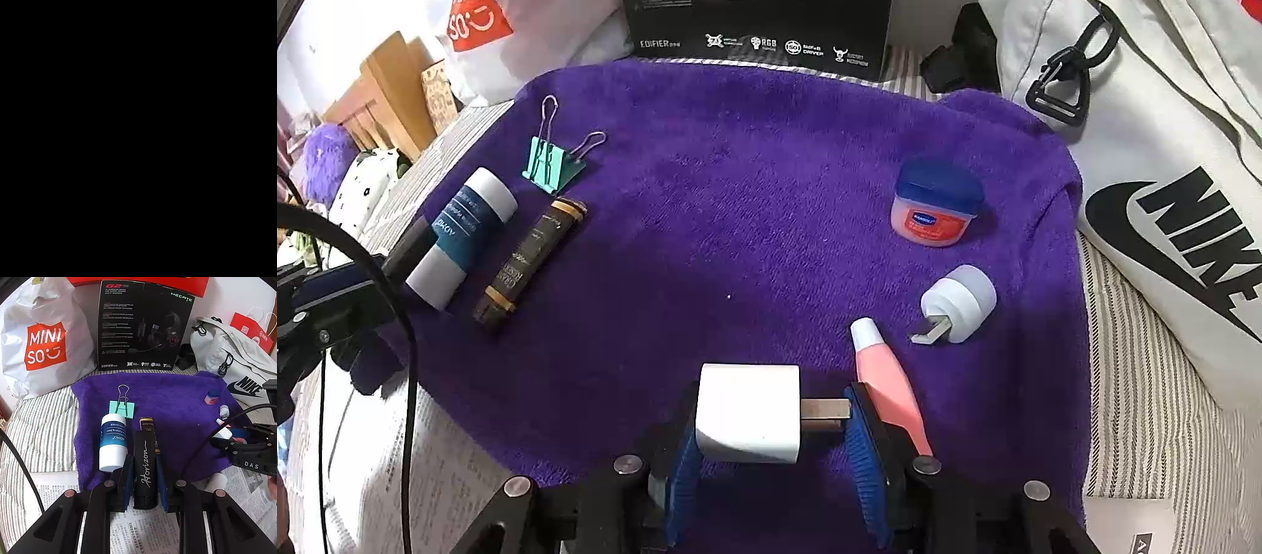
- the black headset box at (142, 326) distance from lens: 0.245 m
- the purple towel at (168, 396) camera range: 0.271 m
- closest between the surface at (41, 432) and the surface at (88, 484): the surface at (88, 484)
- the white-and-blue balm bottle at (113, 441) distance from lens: 0.152 m
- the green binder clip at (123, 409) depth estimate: 0.216 m
